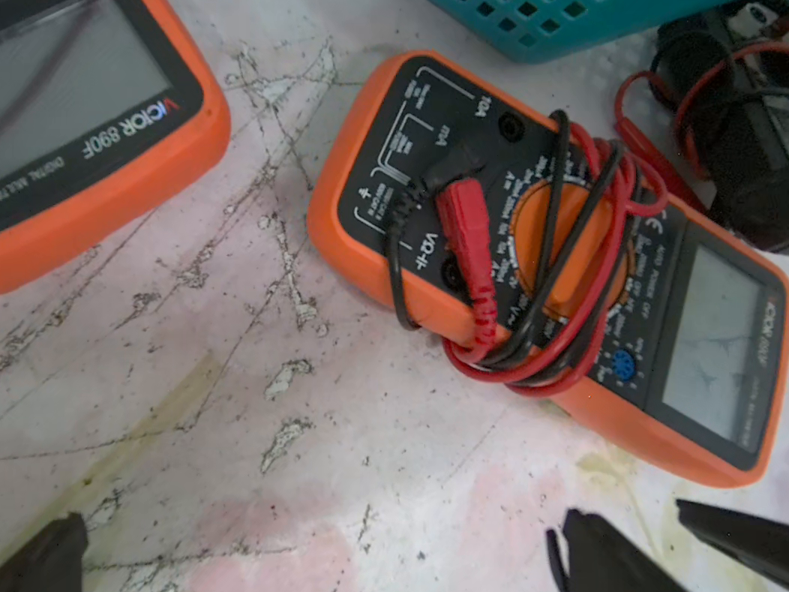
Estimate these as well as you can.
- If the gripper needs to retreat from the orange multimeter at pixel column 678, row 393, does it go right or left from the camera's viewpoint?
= left
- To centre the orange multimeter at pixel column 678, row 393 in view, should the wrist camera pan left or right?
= right
